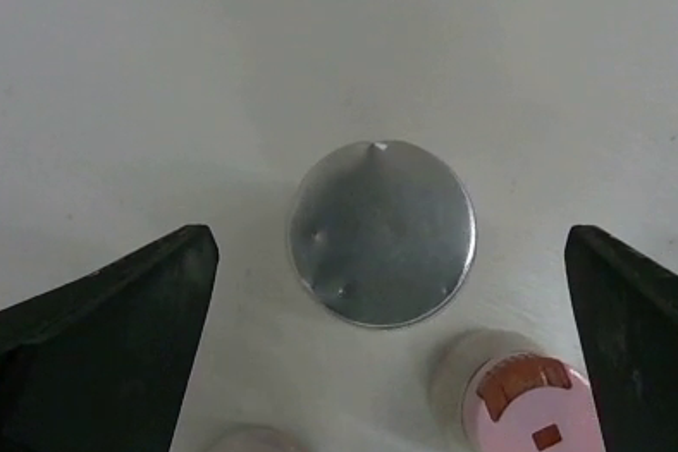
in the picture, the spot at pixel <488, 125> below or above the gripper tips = above
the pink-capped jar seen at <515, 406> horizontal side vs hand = right
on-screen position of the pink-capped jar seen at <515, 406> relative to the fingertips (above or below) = below
